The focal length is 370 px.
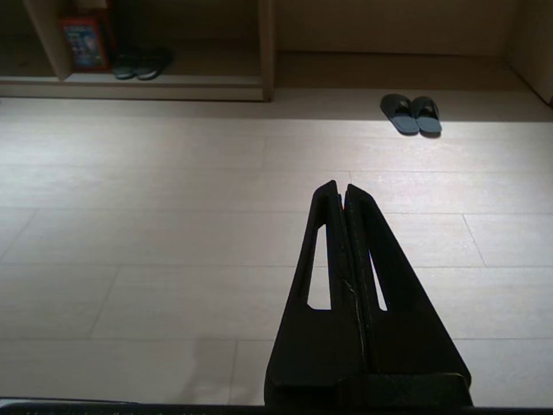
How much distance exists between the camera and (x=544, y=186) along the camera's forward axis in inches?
43.90

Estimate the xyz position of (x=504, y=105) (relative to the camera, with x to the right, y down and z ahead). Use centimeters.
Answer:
(97.5, -43.8, 149.0)

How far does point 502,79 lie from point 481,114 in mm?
401

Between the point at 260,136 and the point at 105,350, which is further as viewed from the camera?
the point at 260,136

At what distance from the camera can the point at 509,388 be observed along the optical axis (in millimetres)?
682

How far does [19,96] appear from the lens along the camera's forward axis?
1.606 metres

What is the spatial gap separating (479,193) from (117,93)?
1416 mm

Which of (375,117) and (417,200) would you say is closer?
(417,200)

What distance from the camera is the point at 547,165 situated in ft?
3.891

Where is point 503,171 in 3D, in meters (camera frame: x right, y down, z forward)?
(0.765, -0.122, 1.178)

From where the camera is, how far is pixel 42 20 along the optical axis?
1.420 m

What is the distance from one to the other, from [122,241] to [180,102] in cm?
75.0

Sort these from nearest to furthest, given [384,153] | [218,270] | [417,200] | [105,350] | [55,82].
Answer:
1. [105,350]
2. [218,270]
3. [417,200]
4. [384,153]
5. [55,82]

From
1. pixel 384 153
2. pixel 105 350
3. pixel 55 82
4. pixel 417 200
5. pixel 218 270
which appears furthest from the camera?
pixel 55 82

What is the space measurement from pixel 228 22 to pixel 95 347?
5.124ft

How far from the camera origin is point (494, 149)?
1.265m

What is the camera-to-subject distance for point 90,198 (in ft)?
3.751

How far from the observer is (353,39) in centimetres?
185.2

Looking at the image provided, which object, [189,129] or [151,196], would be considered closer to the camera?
[151,196]

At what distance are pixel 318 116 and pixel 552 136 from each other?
899 millimetres

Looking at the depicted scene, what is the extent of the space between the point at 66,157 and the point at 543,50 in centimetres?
193.0

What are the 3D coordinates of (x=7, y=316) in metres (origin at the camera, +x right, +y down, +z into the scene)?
(-0.585, 0.238, 0.865)

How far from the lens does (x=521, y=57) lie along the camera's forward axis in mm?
1653
